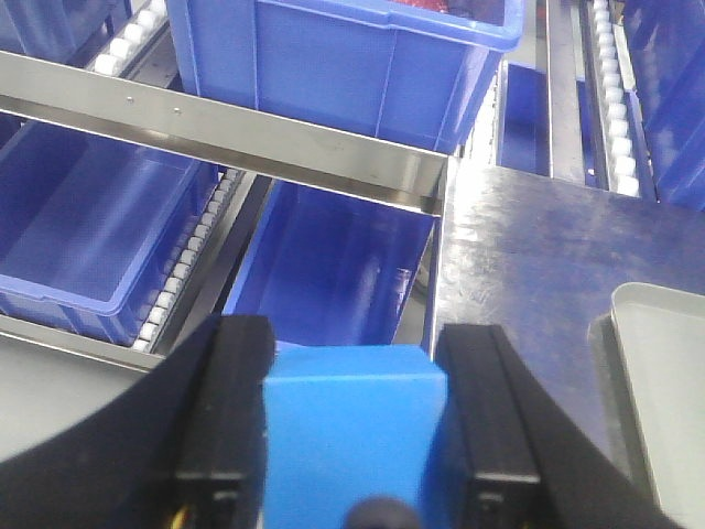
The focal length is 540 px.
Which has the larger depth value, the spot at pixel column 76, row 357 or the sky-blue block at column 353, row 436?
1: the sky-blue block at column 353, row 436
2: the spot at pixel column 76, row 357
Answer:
2
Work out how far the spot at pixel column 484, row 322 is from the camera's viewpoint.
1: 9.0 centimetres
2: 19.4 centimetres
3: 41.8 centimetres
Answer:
3
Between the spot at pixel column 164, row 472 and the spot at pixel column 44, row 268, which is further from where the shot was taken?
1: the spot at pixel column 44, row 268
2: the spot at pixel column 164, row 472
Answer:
1
